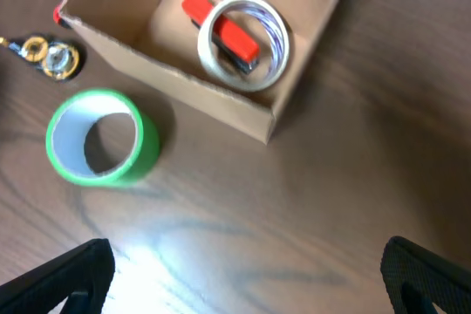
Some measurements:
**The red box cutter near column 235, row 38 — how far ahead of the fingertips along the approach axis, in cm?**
22.6

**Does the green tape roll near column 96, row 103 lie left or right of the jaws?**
left

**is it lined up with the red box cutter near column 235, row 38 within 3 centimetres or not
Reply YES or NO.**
NO.

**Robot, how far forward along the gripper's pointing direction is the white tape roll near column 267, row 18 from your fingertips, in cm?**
24.4

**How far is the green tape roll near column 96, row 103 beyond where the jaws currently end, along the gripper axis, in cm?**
19.7

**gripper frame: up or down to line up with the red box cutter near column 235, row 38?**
up

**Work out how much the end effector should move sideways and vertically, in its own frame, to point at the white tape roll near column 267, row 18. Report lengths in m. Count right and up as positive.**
0.020, 0.079

